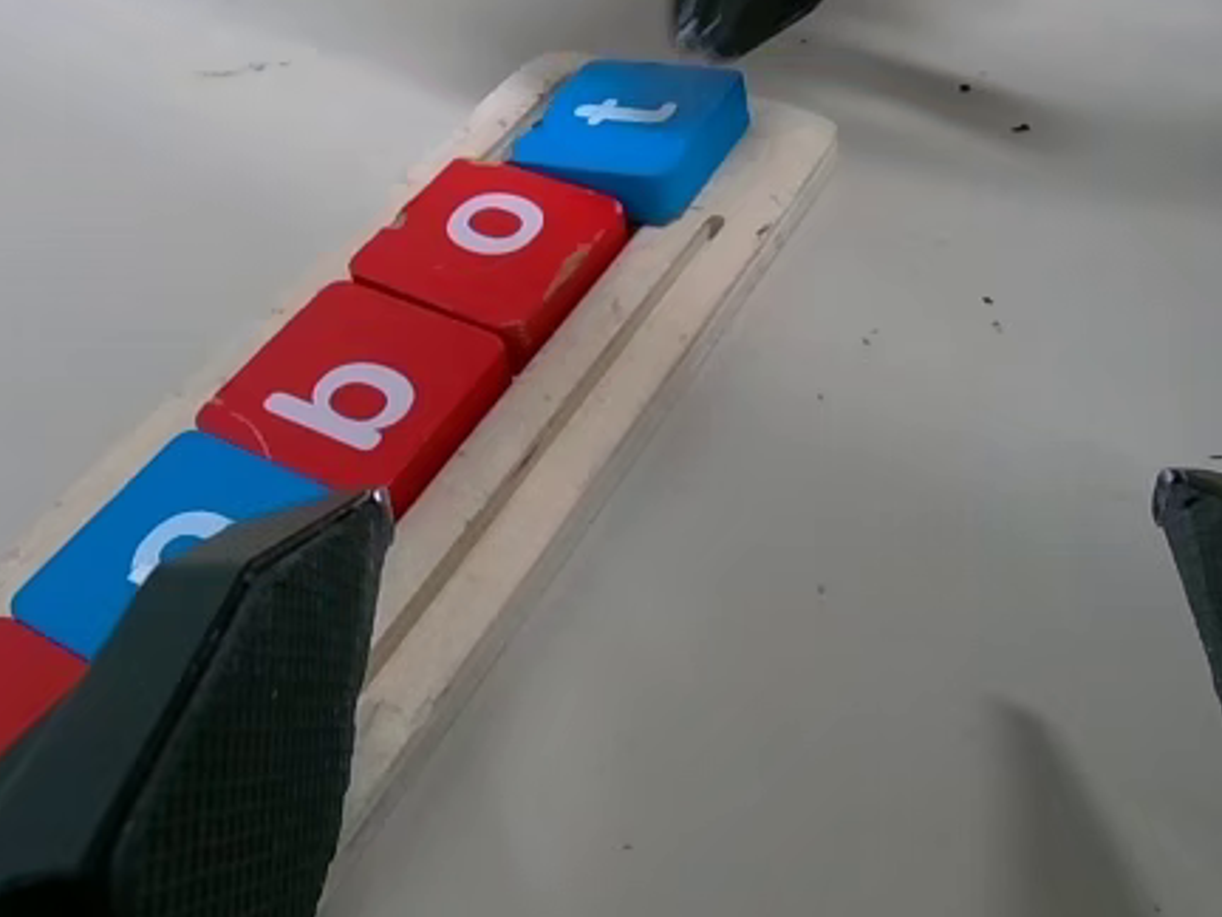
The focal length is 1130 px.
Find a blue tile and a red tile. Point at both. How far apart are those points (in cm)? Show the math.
Blue tile: pixel (199, 485), depth ≈ 13.2 cm
Red tile: pixel (369, 391), depth ≈ 14.3 cm
Difference across the image ≈ 2.1 cm
Depth difference = 14.3 − 13.2 = 1.1 cm
Total distance = √(difference across the image² + depth difference²) = √(2.1² + 1.1²) = 2.4 cm
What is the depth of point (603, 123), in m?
0.177
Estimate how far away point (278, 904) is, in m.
0.075
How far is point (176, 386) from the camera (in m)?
0.162
